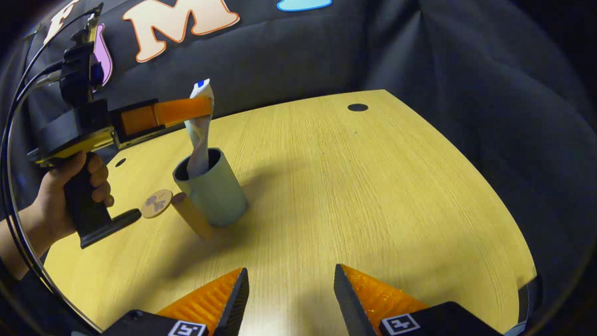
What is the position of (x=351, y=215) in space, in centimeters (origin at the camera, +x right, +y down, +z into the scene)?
(6.3, 6.2, 23.8)

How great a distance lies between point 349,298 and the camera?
97 mm

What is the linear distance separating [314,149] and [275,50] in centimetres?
39.1

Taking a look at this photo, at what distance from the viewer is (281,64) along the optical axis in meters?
0.554

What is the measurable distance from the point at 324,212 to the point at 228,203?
12.2 centimetres

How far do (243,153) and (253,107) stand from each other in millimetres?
295

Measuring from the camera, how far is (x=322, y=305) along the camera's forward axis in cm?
15.4

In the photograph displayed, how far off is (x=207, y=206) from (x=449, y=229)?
0.294 meters

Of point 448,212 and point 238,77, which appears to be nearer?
point 448,212

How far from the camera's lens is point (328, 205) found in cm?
25.8

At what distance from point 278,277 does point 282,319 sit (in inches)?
2.00

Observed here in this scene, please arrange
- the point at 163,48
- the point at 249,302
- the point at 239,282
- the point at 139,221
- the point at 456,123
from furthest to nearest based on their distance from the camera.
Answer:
1. the point at 456,123
2. the point at 163,48
3. the point at 139,221
4. the point at 249,302
5. the point at 239,282

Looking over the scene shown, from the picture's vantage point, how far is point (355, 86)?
0.622m

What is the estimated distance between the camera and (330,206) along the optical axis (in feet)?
0.836

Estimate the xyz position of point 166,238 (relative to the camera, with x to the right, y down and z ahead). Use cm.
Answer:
(-19.0, 11.2, 24.8)

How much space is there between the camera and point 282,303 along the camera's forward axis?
0.526 ft

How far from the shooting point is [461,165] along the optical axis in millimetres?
269

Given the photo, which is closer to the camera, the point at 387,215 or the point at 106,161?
the point at 387,215

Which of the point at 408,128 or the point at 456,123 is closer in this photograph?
the point at 408,128

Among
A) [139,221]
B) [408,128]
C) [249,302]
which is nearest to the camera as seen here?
[249,302]

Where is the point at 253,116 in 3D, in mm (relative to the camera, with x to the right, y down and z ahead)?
(-127, -167, 576)

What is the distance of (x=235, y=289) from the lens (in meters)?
0.104

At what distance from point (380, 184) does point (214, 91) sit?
565mm
